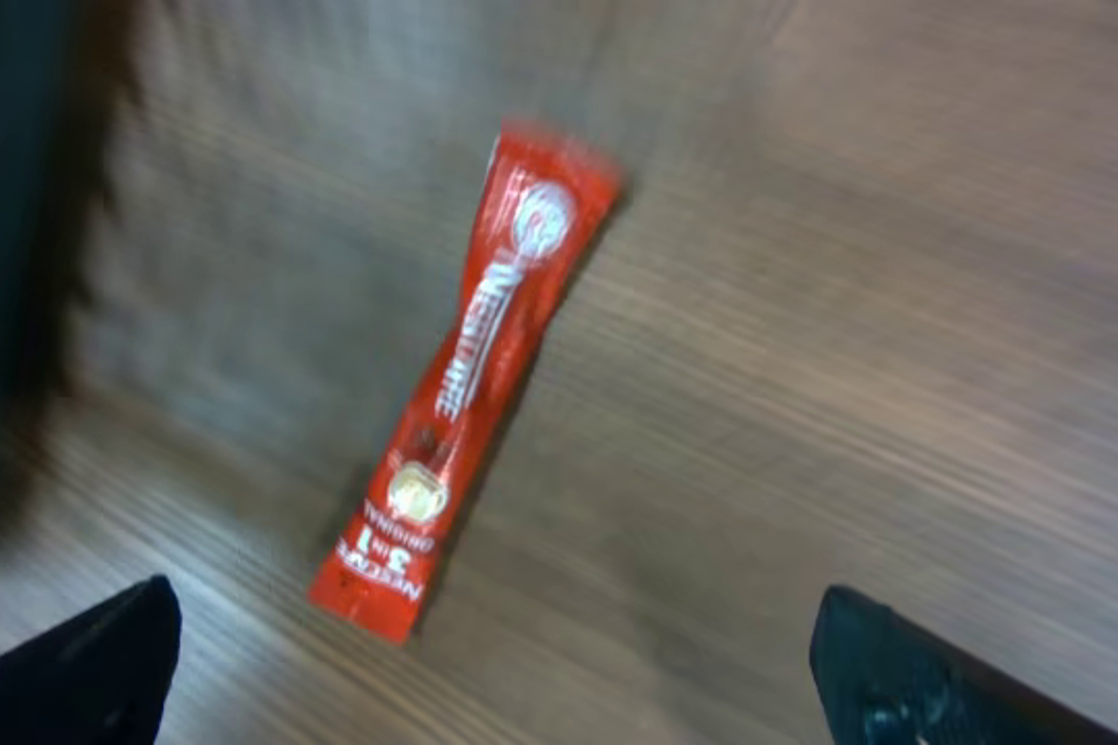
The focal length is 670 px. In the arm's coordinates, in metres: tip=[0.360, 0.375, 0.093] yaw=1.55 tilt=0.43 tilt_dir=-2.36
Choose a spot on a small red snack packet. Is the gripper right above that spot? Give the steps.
Small red snack packet: pixel (549, 193)
Spot straight below the gripper: (607, 450)
Gap right in the picture ~ -0.014 m
Gap up in the picture ~ 0.069 m
Picture right, in the arm's axes = (cos(yaw), sin(yaw)) = (cos(1.55), sin(1.55)) = (0.021, 1.000)
Picture up, in the arm's axes = (-sin(yaw), cos(yaw)) = (-1.000, 0.021)
Move = gap right * picture right + gap up * picture up = -0.014 * (0.021, 1.000) + 0.069 * (-1.000, 0.021) = (-0.069, -0.013) m
New position = tip + move = (0.360, 0.375) + (-0.069, -0.013) = (0.291, 0.362) m
Length of the move = sqrt((-0.069)**2 + (-0.013)**2) = 0.070 m
Lined up (within 0.02 m)? 0.070 >= 0.02, so no
